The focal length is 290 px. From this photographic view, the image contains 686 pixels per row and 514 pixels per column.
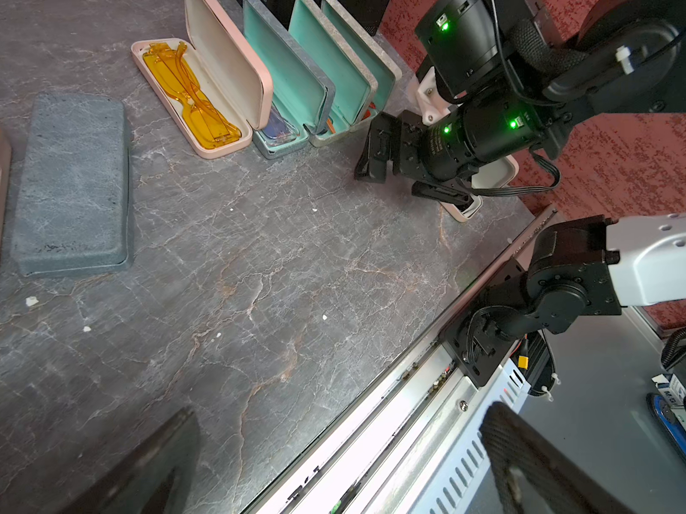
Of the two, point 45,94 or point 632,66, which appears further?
point 45,94

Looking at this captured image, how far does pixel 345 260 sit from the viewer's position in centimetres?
34.3

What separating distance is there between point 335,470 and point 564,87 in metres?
0.32

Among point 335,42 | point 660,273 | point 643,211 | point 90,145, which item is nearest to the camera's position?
point 660,273

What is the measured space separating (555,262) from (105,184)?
40.7 centimetres

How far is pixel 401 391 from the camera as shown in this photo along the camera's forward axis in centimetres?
30.2

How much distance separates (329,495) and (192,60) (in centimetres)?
46.7

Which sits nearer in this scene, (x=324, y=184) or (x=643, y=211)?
(x=324, y=184)

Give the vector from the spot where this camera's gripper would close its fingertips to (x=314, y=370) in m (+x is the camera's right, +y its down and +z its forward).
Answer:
(-0.028, 0.052, 0.182)

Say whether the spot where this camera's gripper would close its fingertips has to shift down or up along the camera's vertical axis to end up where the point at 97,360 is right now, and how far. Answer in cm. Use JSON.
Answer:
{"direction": "down", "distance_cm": 2.5}

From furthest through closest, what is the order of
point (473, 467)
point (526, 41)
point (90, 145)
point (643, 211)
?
1. point (643, 211)
2. point (473, 467)
3. point (90, 145)
4. point (526, 41)

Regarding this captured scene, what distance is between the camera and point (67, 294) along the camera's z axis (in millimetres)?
233

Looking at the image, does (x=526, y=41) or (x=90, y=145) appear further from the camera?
(x=90, y=145)

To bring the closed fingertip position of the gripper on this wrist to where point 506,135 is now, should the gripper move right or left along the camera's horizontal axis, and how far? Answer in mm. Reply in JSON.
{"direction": "right", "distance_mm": 127}

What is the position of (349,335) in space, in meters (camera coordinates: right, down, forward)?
(0.007, 0.078, 0.306)

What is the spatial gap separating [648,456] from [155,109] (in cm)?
74.4

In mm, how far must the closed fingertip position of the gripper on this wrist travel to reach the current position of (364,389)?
208

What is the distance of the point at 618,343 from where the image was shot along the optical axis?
463 mm

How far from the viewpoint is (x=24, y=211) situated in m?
0.22

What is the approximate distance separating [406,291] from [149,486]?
313mm

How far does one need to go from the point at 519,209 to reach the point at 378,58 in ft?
1.14

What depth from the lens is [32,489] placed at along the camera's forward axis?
18.4 centimetres

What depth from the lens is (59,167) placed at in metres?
0.24

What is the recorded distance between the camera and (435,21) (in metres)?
0.20

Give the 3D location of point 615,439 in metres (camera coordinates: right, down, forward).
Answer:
(0.353, 0.222, 0.375)

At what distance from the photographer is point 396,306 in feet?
1.12

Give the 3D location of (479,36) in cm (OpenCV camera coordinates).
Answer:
(9.6, -14.4, 20.0)
